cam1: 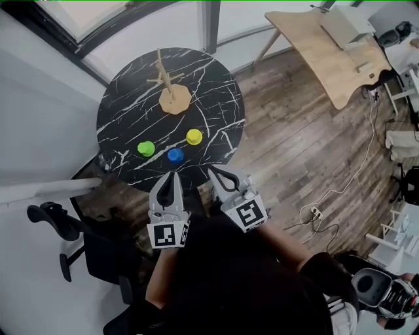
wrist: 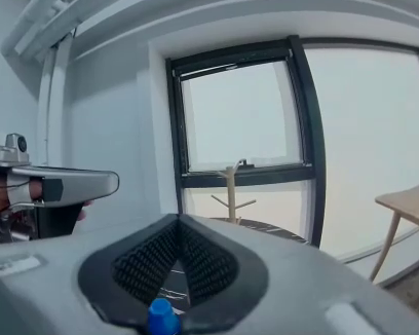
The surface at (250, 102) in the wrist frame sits 40 inches from the camera.
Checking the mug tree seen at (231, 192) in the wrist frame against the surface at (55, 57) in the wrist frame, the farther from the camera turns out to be the surface at (55, 57) in the wrist frame.
